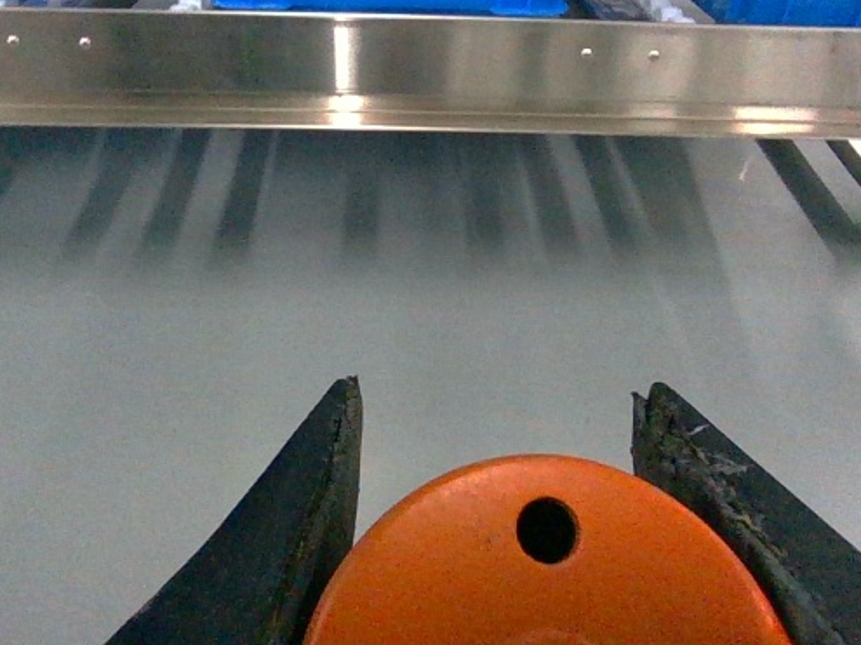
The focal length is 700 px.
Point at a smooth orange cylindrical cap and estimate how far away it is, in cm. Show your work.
Pixel: (526, 567)
Endpoints: (340, 568), (743, 568)
Size in the image = 743 - 340 = 403 px
Physical size ≈ 3.8 cm
Distance from the camera = focal length * physical size / size in the image = 700 * 3.8 / 403 = 6.6 cm
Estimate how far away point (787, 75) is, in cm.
61.3
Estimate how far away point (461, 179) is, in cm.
110.3
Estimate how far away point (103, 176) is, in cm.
107.8
